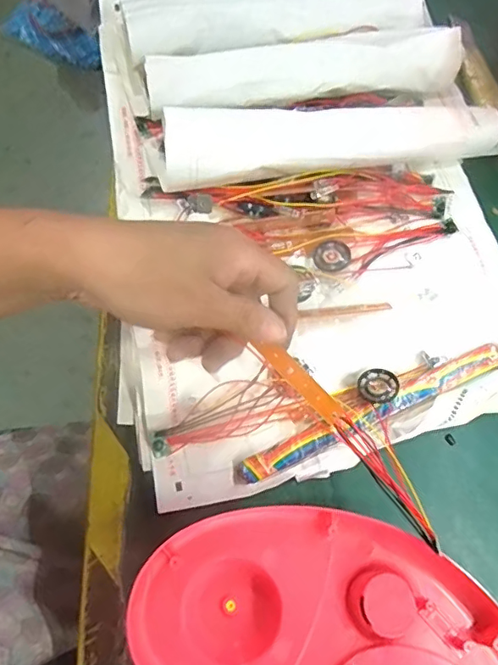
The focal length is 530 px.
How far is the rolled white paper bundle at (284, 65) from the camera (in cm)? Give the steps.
Endpoints: (147, 85), (462, 57)
Real size ≈ 25.7 cm
Apparent size = √((462 - 147)² + (85 - 57)²) = 316 px
Distance = focal length × real size / apparent size = 530 × 25.7 / 316 = 43.1 cm
